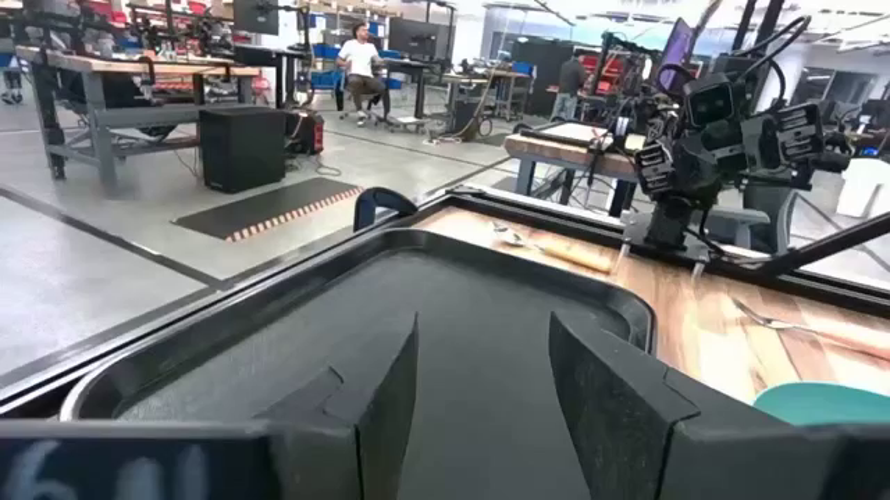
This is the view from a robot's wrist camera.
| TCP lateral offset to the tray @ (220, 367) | Left: 19.0 cm |
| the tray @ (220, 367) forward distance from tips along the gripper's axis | 20.2 cm |
